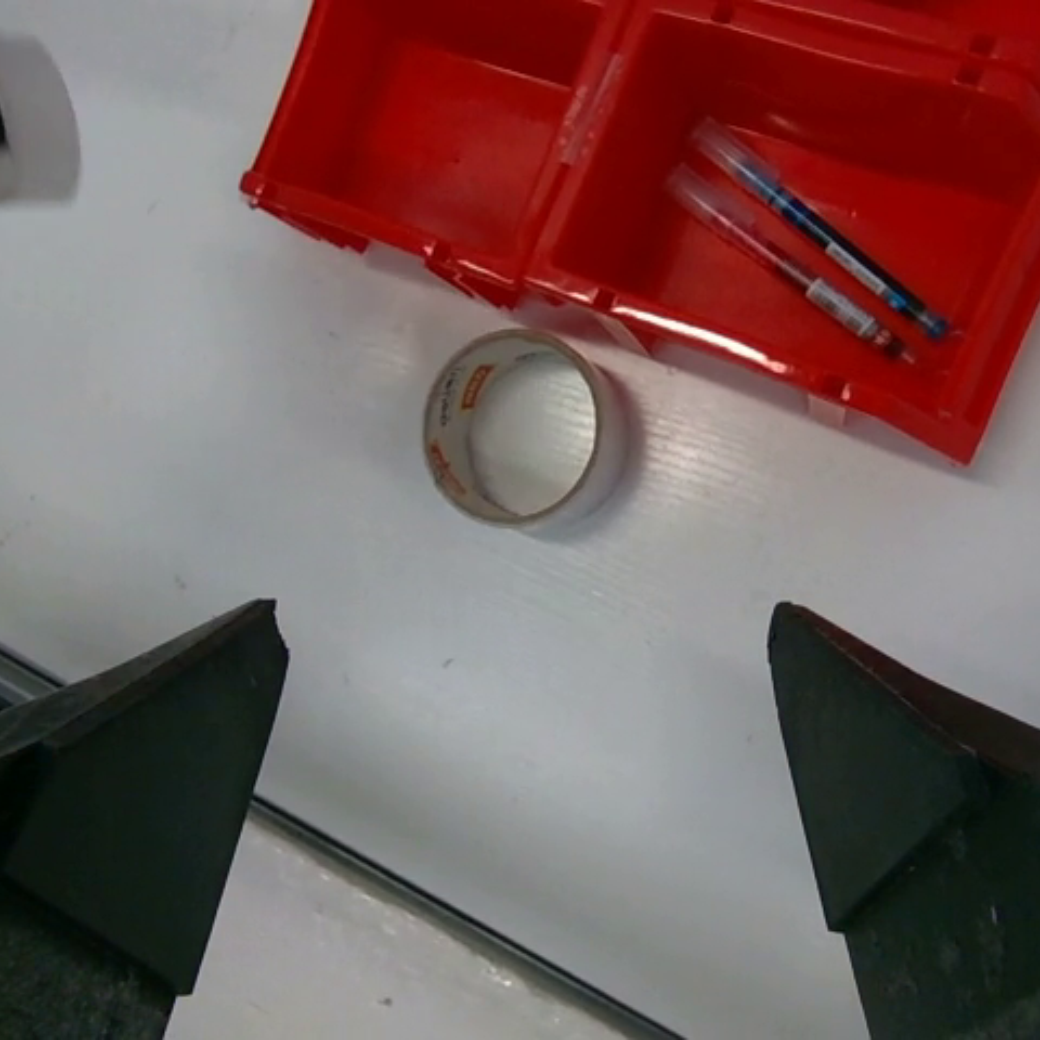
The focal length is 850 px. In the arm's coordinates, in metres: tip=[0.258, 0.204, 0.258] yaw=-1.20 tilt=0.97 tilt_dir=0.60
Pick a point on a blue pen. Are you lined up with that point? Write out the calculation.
Blue pen: pixel (713, 139)
Going straight down, the gripper lands at: (720, 591)
Error right in the image: about 0.003 m
Error up in the image: about 0.200 m
Image right, in the arm's axes = (cos(yaw), sin(yaw)) = (cos(-1.20), sin(-1.20)) = (0.362, -0.932)
Image up, in the arm's axes = (-sin(yaw), cos(yaw)) = (0.932, 0.362)
Move = error right * image right + error up * image up = 0.003 * (0.362, -0.932) + 0.200 * (0.932, 0.362) = (0.187, 0.070) m
Target = tip + move = (0.258, 0.204) + (0.187, 0.070) = (0.445, 0.274) m
Length of the move = sqrt(0.187^2 + 0.070^2) = 0.200 m
Lined up (within 0.02 m)? 0.200 >= 0.02, so no
